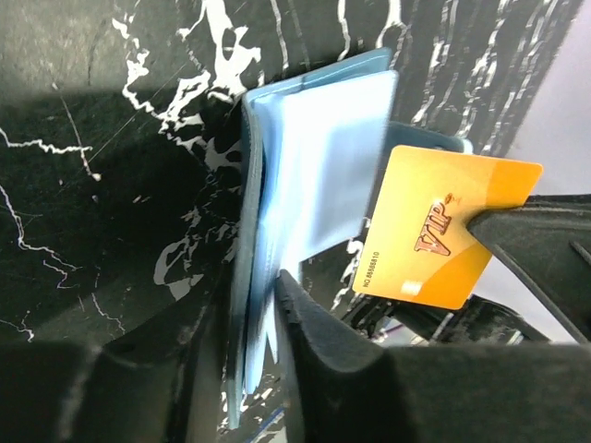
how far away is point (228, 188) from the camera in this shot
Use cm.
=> Approx. 16.1cm
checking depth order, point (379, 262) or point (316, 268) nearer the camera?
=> Point (379, 262)
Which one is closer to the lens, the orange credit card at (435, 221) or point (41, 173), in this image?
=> Point (41, 173)
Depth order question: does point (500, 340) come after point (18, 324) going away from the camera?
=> Yes
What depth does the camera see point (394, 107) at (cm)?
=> Approx. 24.0cm
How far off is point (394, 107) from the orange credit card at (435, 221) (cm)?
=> Approx. 9.3cm
